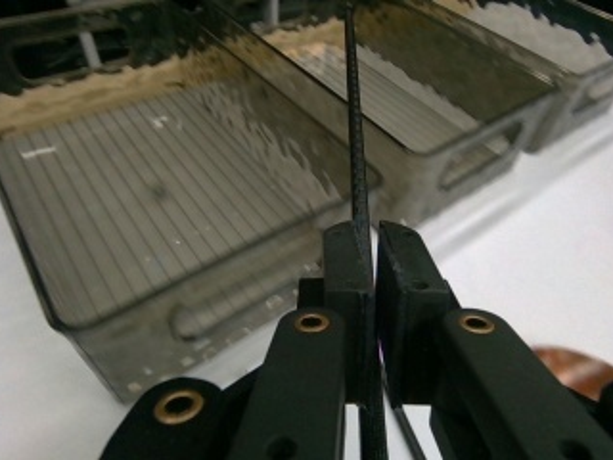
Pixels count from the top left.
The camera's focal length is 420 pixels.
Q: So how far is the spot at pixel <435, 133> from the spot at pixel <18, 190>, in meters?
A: ~0.325 m
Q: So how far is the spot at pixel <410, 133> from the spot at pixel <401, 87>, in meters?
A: ~0.074 m
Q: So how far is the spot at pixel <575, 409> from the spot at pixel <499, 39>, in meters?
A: ~0.359 m
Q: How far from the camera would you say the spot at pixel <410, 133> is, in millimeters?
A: ~363 mm
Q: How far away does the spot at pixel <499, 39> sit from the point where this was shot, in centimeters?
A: ~33.4 cm
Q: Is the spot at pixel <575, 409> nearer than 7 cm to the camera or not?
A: Yep
